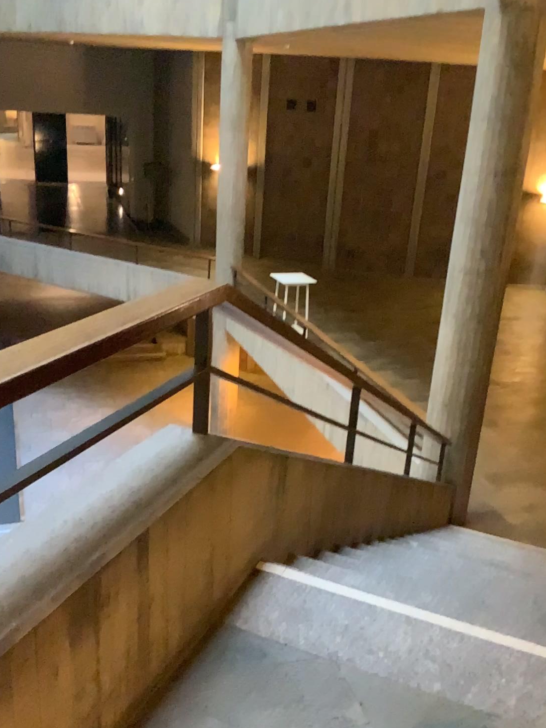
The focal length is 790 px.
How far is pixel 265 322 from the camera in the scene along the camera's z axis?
2635mm

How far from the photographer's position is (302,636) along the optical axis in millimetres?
2209

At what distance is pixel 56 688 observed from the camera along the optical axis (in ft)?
5.11

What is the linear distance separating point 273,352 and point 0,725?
1720 millimetres

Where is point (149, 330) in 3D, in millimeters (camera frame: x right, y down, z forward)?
(-281, -77, 1809)

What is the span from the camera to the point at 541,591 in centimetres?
324

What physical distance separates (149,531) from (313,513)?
4.67 feet

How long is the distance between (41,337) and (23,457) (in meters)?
0.25

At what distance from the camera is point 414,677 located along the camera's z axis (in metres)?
2.08

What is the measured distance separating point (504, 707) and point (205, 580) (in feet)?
2.79

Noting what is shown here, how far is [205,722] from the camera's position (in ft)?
6.18

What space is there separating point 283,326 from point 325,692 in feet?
3.83

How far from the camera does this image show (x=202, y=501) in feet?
6.79

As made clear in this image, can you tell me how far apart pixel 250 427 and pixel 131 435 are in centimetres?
53

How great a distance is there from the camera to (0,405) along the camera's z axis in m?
1.35

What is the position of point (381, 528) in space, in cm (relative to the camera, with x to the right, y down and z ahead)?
(52, 79, 381)

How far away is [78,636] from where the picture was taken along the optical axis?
161 centimetres

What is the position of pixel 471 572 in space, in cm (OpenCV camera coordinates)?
(83, 88, 329)
